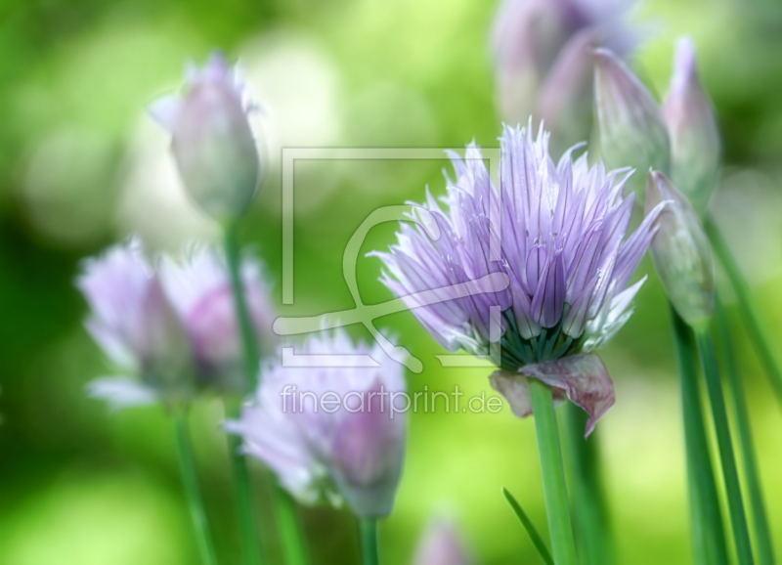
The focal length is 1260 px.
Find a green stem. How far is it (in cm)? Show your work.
Pixel: (745, 442)
Edge pixels: (717, 299), (768, 563)
Span in pixels = sqrt((768 - 717)^2 + (563 - 299)^2) = 269 px
Real span: about 3.3 cm
Distance from the camera = focal length * real span / span in pixels = 1260 * 3.3 / 269 = 15.5 cm
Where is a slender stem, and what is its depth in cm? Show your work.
Pixel: (251, 380)
Edge pixels: (228, 228), (286, 562)
Span in pixels = sqrt((286 - 228)^2 + (562 - 228)^2) = 339 px
Real span: about 4.4 cm
Distance from the camera = focal length * real span / span in pixels = 1260 * 4.4 / 339 = 16.4 cm
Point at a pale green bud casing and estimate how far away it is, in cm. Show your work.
Pixel: (692, 131)
Edge pixels: (680, 39), (700, 213)
Span in pixels = sqrt((700 - 680)^2 + (213 - 39)^2) = 175 px
Real span: about 2.1 cm
Distance from the camera = focal length * real span / span in pixels = 1260 * 2.1 / 175 = 15.1 cm
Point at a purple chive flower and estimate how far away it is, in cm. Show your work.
Pixel: (533, 260)
Edge pixels: (474, 146), (597, 415)
Span in pixels = sqrt((597 - 474)^2 + (415 - 146)^2) = 296 px
Real span: about 3.0 cm
Distance from the camera = focal length * real span / span in pixels = 1260 * 3.0 / 296 = 12.8 cm
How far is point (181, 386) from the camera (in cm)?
16.9
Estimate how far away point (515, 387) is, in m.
0.13
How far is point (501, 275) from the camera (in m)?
0.12
